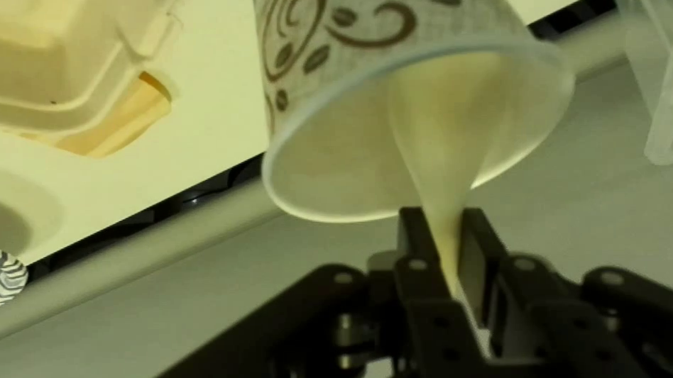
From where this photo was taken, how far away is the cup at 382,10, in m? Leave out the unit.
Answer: 0.123
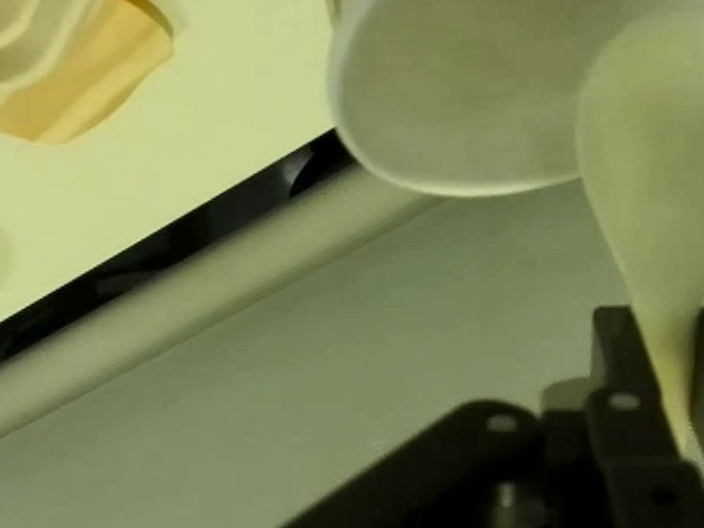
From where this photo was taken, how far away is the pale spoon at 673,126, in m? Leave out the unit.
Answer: 0.152
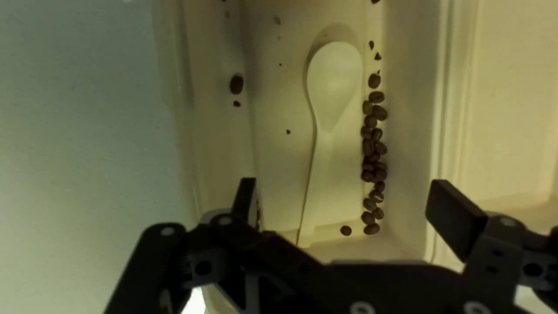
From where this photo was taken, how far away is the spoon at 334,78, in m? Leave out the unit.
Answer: 0.211
